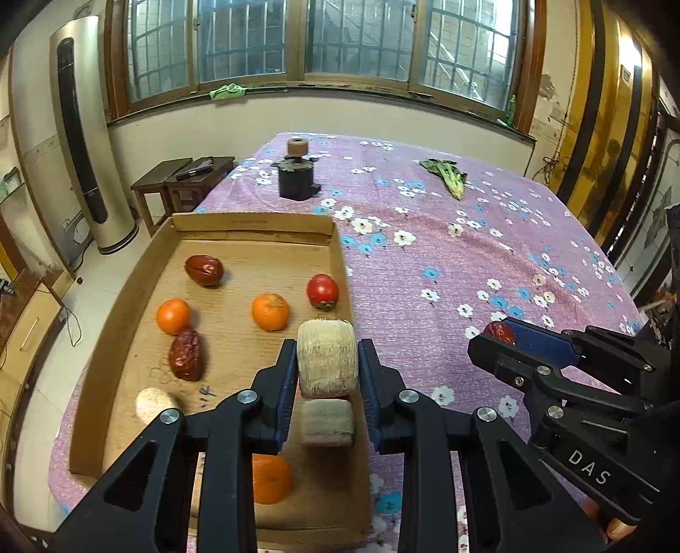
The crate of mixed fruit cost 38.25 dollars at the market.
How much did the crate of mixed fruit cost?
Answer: 38.25 dollars
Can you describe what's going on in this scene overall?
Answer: A black gripper holds a pale, blocky item above a shallow cardboard box with orange and red fruits in it. The box rests on a purple flowered cloth, where a leafy green vegetable and a small dark pot-like object also sit. Behind it are a wide barred window, a tall silver appliance and small wooden stools.
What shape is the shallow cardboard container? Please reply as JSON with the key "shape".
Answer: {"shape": "rectangular"}
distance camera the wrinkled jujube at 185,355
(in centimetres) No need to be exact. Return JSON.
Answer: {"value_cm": 17}
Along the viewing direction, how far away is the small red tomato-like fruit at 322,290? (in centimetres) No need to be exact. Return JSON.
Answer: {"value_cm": 23}
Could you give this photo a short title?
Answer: Gripper Over a Box of Fruit
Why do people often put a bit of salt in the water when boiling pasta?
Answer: Salt seasons the pasta as it cooks and gives it more flavor.
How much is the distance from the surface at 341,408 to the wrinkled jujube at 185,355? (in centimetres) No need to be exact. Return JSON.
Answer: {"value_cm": 12}
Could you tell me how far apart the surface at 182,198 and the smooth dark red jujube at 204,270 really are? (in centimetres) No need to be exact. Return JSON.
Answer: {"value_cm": 149}
